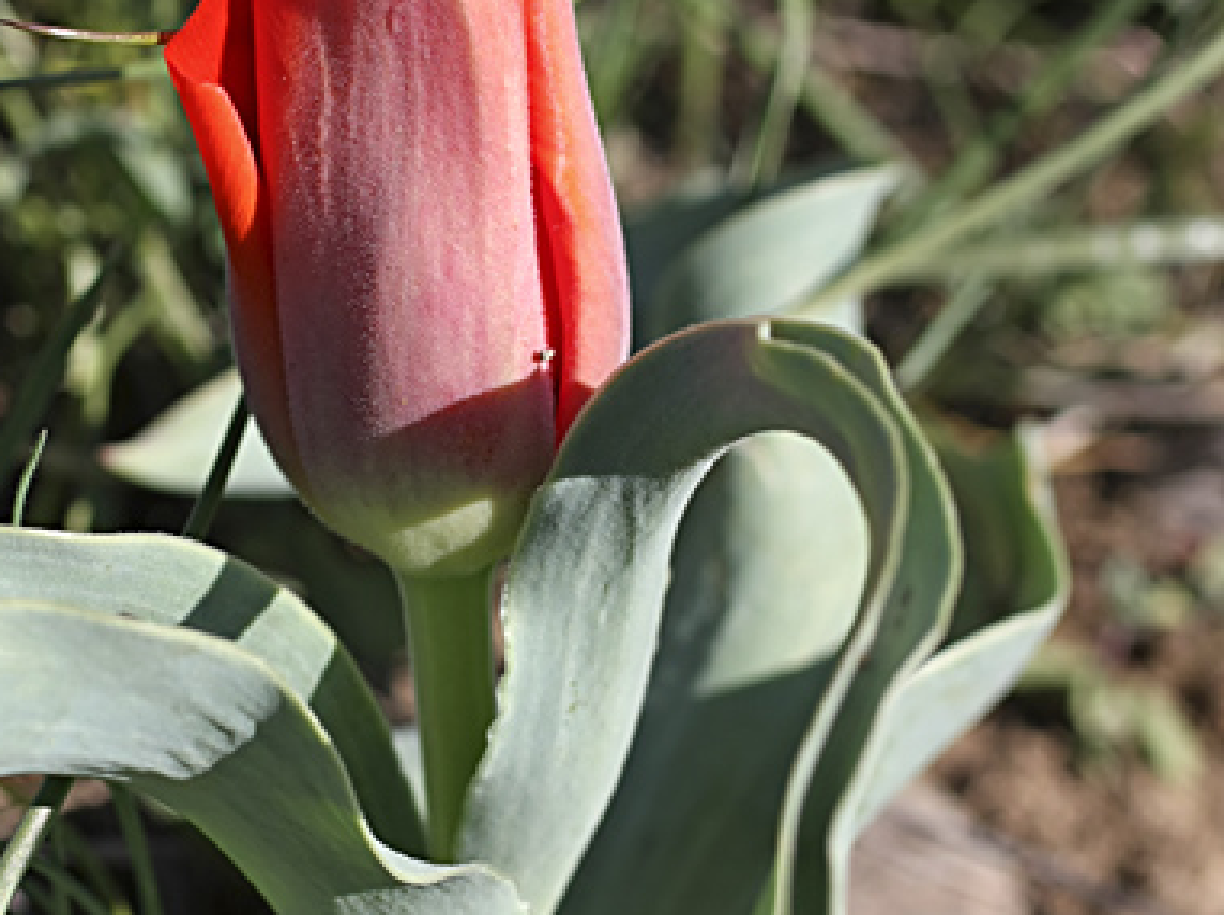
Q: Camera distance of the tulip bud? (Unit: inches)
A: 8 inches
Q: camera to the broad gray-green leaf at x=692, y=701 distance pls
(Unit: inches)
A: 10 inches
Q: i need the depth for the flower stem at x=451, y=688
(Unit: inches)
A: 9 inches
Q: Measure how far the red petal at x=550, y=69 and the flower stem at x=451, y=688 are from each other. (Unit: inches)
A: 2 inches
